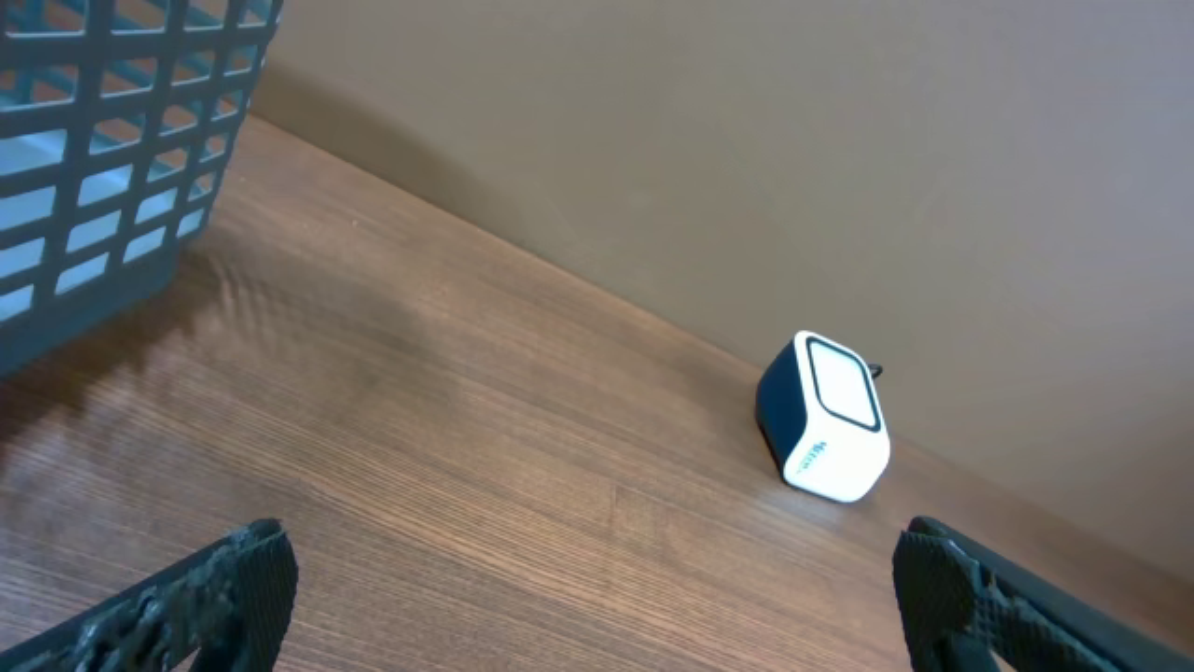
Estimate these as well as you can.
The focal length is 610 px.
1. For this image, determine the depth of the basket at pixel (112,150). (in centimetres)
I'd estimate 22.2 centimetres.
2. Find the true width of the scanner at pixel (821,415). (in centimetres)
Something like 11.9 centimetres.
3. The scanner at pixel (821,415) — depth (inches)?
Depth: 18.8 inches.
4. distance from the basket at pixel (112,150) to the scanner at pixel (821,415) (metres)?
They're about 0.457 metres apart.
